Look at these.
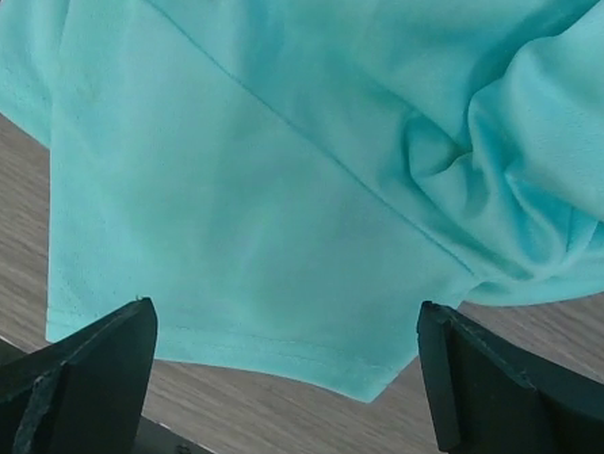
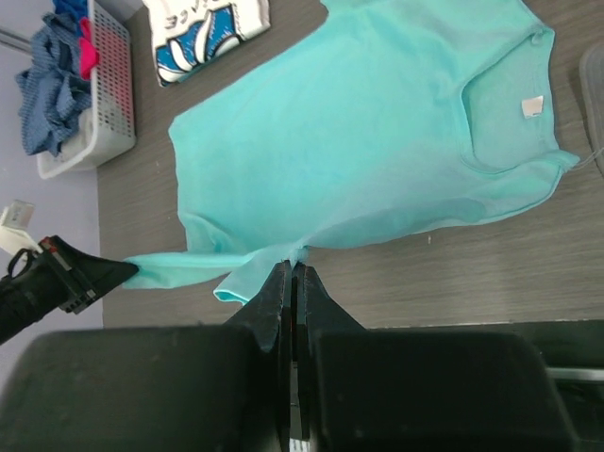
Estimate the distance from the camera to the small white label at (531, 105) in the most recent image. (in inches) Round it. 14 inches
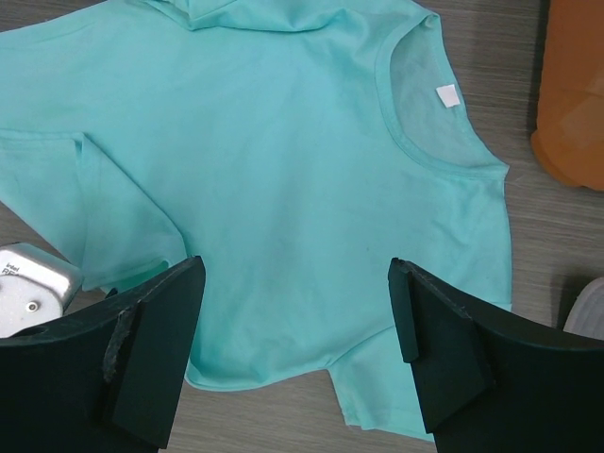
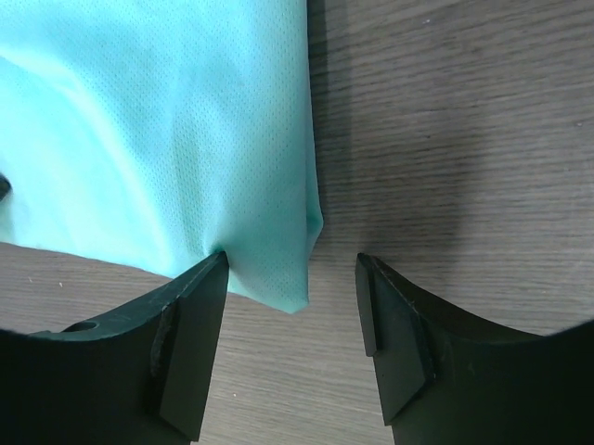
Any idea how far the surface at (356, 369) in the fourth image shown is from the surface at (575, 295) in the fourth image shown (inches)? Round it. 4 inches
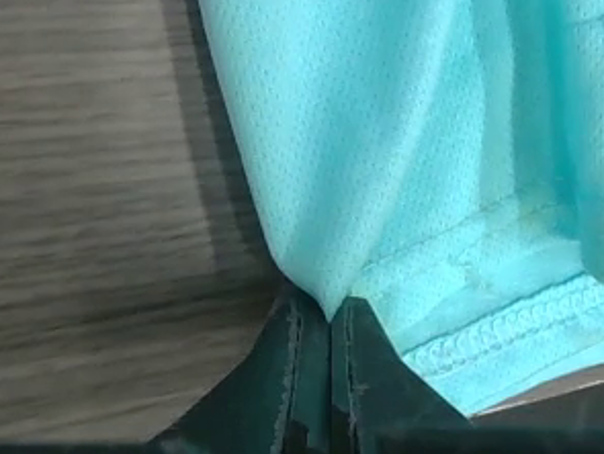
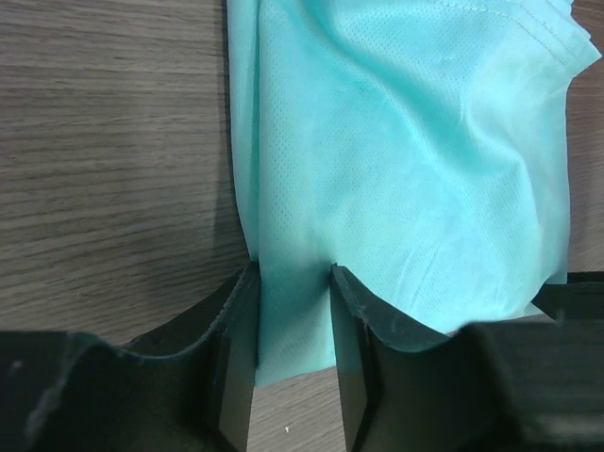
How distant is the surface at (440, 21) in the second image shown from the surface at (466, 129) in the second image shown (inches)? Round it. 5 inches
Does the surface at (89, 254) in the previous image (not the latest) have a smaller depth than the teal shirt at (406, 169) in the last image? Yep
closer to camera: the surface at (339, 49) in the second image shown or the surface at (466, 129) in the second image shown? The surface at (466, 129) in the second image shown
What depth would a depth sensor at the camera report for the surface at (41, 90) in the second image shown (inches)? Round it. 28 inches
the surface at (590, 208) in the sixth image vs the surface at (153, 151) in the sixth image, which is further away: The surface at (590, 208) in the sixth image
